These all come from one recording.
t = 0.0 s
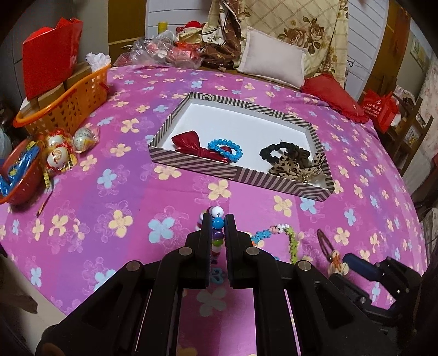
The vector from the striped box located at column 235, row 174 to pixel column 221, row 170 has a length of 2 cm.
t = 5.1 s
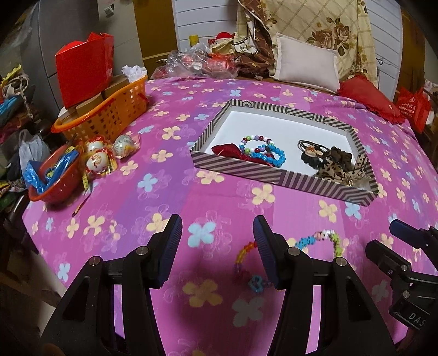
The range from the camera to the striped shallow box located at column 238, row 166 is 25 cm.
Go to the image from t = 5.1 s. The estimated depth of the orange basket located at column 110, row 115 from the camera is 34 cm.
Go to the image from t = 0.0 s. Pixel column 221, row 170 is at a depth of 26 cm.
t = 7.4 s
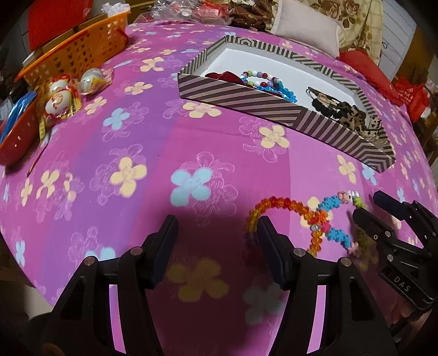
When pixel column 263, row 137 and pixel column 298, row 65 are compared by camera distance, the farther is pixel column 298, row 65.
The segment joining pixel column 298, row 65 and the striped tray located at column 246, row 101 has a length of 24 cm.
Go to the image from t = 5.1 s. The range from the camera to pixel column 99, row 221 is 23 cm.
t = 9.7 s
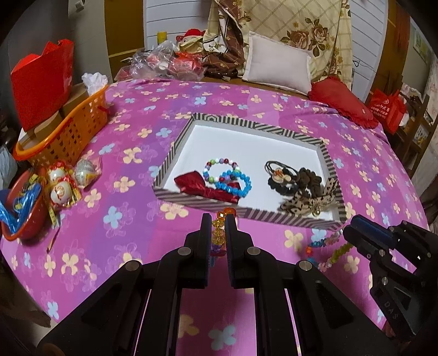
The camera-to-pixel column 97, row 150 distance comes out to 34 cm.
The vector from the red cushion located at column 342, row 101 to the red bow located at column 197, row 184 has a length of 84 cm.
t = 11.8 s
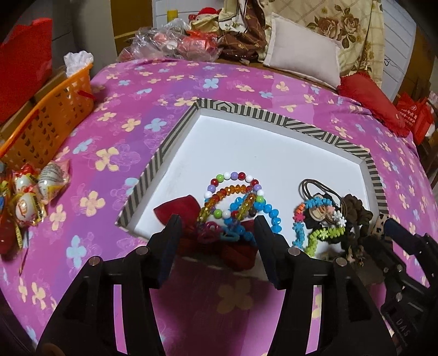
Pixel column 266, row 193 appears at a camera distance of 20 cm.
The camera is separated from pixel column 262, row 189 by 20 cm.
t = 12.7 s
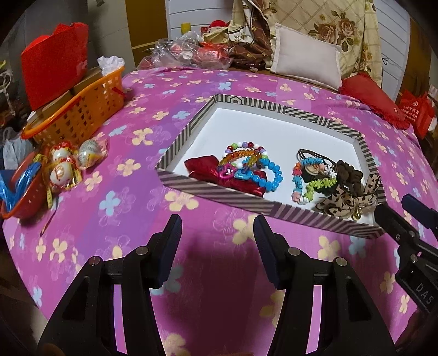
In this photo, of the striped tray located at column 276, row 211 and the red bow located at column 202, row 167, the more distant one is the red bow.
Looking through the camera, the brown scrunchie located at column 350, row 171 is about 21 cm away.
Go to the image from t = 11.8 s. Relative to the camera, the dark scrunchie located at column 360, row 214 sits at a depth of 16 cm.
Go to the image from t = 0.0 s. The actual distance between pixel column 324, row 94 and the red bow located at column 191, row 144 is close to 81 cm.
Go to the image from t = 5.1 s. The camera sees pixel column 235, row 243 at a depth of 20 cm.
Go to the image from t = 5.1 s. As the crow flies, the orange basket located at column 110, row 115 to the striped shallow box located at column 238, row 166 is 35 cm.
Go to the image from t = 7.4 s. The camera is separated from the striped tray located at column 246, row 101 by 17 cm.
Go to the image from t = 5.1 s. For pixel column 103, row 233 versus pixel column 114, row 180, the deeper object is pixel column 114, row 180.
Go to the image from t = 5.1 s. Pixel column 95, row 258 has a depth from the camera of 6 cm.
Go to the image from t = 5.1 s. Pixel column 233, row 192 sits 25 cm from the camera.
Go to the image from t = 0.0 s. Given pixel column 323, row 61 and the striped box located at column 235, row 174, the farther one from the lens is pixel column 323, row 61.
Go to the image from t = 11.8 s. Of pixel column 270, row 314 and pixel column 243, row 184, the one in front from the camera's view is pixel column 270, row 314.
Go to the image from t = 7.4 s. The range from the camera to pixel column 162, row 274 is 7 cm.
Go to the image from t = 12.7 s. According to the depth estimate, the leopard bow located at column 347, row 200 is 17 cm from the camera.
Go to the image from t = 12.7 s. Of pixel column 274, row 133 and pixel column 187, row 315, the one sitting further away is pixel column 274, row 133.
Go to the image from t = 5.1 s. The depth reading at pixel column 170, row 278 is 17 cm.
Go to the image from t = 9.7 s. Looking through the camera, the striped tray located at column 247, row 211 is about 24 cm away.
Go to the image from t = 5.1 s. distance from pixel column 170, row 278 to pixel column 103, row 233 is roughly 13 cm
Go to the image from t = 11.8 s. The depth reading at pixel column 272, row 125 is 25 cm.
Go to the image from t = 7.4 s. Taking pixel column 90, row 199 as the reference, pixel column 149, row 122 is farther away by 5 cm.
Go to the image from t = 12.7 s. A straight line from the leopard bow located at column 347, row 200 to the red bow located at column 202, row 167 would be 19 cm long.
